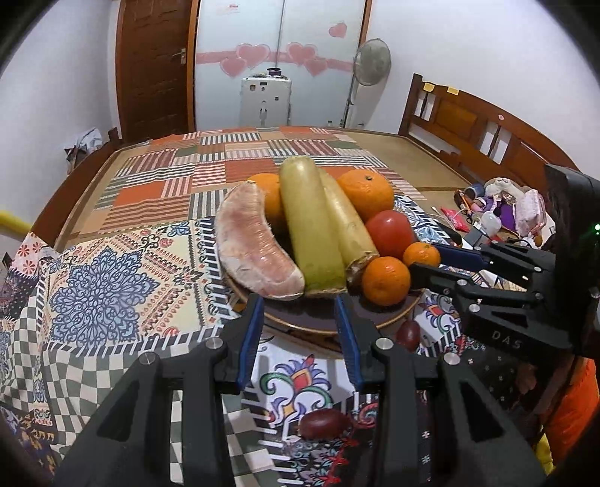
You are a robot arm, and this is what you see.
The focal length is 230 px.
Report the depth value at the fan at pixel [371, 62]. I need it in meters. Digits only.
1.262
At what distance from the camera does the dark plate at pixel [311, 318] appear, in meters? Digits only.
0.152
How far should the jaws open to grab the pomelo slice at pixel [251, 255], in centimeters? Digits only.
4.5
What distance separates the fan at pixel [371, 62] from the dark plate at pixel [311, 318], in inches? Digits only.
72.6
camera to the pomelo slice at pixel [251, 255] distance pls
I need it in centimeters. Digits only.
15.9
